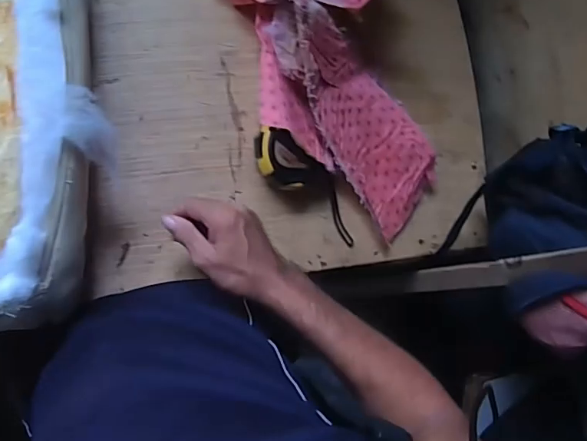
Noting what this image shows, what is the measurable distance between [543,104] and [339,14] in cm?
40.5

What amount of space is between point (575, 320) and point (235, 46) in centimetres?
53.3

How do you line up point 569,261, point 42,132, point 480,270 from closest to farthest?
point 42,132 → point 569,261 → point 480,270

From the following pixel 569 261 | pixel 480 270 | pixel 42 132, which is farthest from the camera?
pixel 480 270

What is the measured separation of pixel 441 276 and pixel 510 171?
191 millimetres

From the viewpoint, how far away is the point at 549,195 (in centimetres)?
53.7

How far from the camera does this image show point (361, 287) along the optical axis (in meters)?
0.782

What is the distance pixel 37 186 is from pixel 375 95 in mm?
440

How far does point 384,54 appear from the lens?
2.258ft

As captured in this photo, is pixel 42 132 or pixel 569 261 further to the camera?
pixel 569 261

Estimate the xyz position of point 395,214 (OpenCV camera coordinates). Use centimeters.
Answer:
(14.2, -1.0, 64.6)

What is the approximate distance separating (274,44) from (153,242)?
0.287 meters

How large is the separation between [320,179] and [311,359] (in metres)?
0.254

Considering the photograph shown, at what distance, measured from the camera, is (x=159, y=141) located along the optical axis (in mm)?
543

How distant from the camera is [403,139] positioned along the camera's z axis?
0.631 metres

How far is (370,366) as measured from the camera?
17.05 inches

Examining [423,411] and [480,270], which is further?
[480,270]

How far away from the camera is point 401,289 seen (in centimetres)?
74.3

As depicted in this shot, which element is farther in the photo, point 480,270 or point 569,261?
point 480,270

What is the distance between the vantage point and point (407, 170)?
63.8cm

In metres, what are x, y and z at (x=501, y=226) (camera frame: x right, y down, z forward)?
(0.298, 0.001, 0.622)

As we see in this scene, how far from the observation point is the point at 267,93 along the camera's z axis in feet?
1.667

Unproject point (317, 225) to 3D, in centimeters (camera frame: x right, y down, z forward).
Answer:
(3.1, 0.6, 61.5)
